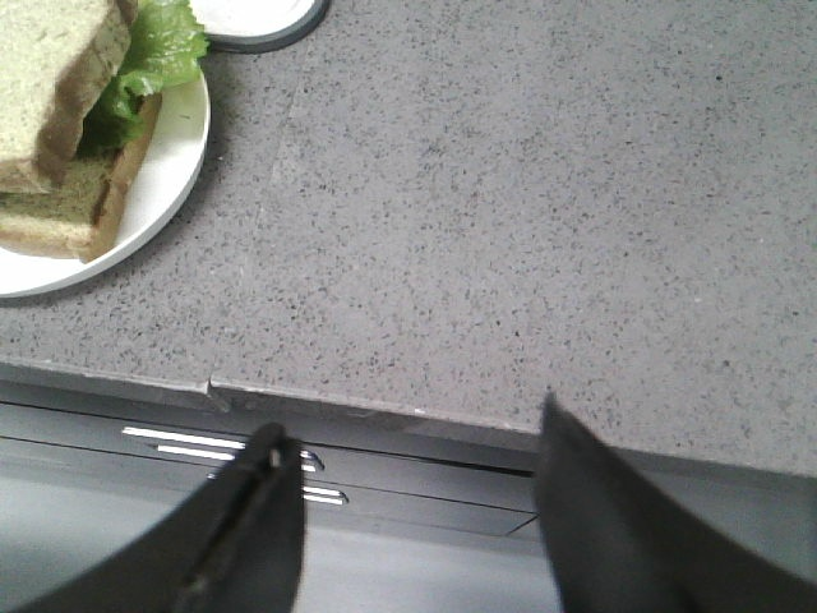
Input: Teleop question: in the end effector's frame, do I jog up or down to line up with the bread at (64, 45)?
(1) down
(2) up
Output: 2
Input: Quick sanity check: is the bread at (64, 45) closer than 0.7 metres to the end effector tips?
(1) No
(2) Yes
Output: 2
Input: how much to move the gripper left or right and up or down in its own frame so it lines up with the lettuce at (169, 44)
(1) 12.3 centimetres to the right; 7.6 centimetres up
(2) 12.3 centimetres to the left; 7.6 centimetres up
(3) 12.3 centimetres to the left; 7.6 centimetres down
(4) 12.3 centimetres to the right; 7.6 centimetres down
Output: 2
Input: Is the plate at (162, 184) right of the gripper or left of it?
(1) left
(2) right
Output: 1
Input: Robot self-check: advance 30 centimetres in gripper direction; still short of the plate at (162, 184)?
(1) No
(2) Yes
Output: 1
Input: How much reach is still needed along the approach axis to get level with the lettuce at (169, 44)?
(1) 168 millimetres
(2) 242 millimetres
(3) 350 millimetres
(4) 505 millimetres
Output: 2
